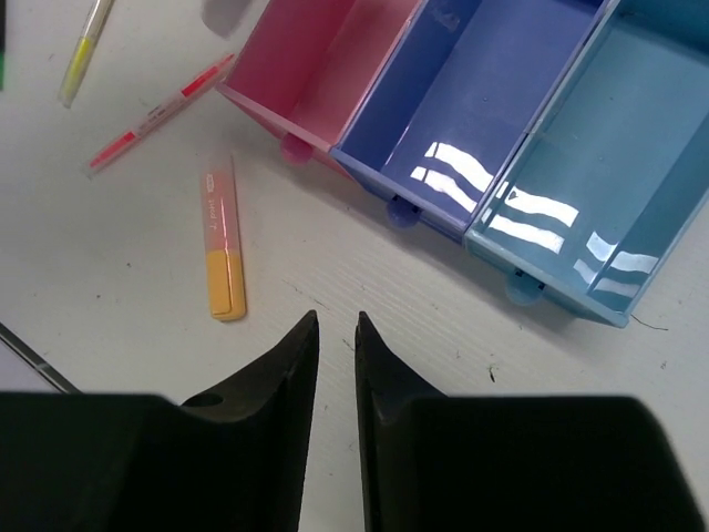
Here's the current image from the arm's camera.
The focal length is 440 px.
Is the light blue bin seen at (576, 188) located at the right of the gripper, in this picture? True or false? true
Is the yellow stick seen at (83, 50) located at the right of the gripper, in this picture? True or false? false
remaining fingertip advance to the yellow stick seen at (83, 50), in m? 0.266 m
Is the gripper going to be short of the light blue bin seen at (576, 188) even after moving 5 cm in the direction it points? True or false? true
